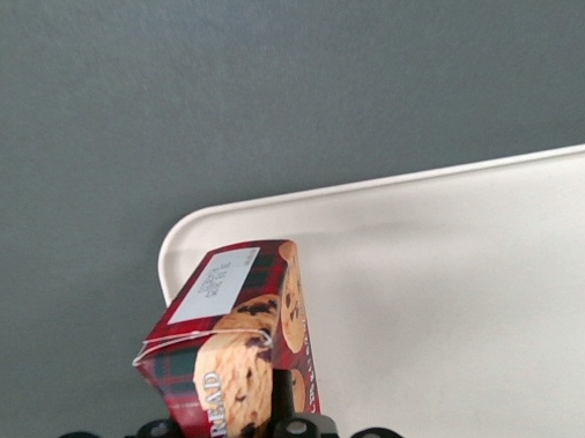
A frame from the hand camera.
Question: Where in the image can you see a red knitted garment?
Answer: no red knitted garment in this image

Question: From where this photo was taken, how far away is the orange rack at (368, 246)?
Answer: no orange rack in view

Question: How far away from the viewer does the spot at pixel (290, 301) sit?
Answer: 16.3 centimetres

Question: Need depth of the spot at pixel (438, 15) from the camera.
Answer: 23.9 centimetres

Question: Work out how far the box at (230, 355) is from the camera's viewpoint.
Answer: 11.2 centimetres

